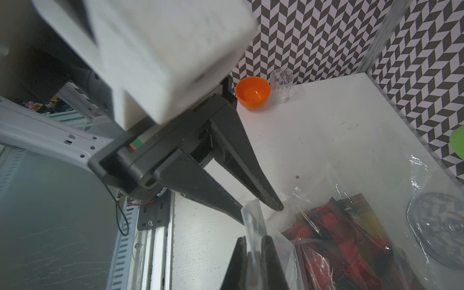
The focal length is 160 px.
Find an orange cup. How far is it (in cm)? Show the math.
Pixel: (252, 88)
Endpoints: (252, 76), (252, 109)
Apparent size = 109 - 76 = 33 px
Physical size: about 11.6 cm
Depth = focal length * physical size / apparent size = 160 * 11.6 / 33 = 56.2 cm
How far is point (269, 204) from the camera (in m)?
0.134
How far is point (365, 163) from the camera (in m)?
0.451
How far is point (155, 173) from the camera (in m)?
0.093
